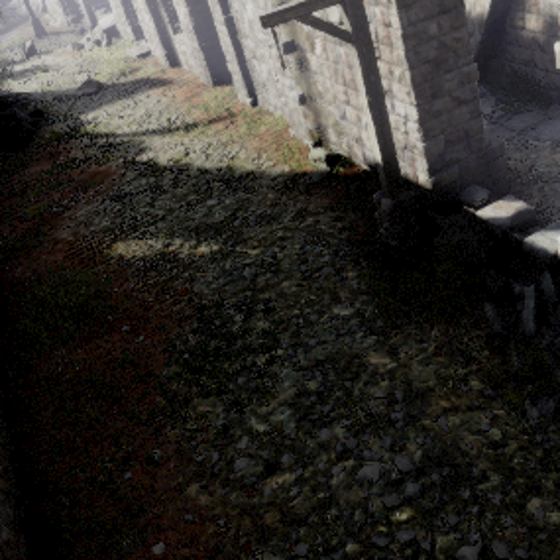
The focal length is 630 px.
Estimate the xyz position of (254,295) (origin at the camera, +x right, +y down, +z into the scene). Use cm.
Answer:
(-39, 19, 1113)

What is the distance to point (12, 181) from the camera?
18.9 m

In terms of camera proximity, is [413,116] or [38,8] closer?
[413,116]

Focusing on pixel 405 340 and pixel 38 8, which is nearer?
pixel 405 340

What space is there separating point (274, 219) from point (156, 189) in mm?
4080

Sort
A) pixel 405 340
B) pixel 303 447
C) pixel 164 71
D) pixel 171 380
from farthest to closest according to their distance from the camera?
pixel 164 71, pixel 171 380, pixel 405 340, pixel 303 447

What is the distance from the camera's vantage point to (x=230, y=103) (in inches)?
806

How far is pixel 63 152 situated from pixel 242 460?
1474 centimetres

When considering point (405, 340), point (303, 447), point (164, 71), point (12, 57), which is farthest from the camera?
point (12, 57)

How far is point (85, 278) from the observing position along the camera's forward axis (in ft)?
40.1

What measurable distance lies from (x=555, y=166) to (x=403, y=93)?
419cm

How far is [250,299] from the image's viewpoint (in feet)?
36.1

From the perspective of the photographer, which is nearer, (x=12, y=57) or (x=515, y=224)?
(x=515, y=224)

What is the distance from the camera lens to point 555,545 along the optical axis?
642 centimetres

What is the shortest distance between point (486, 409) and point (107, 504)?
4.67m

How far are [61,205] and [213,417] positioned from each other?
9.44m

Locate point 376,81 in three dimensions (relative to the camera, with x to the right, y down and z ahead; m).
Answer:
(1.44, -2.99, 9.00)

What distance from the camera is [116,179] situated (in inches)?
673

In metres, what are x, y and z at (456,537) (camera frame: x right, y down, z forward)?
(1.82, 2.52, 6.79)

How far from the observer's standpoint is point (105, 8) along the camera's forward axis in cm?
3606

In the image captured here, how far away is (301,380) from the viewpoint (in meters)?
9.20

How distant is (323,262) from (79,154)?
11293mm

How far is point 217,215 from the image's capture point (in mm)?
13936
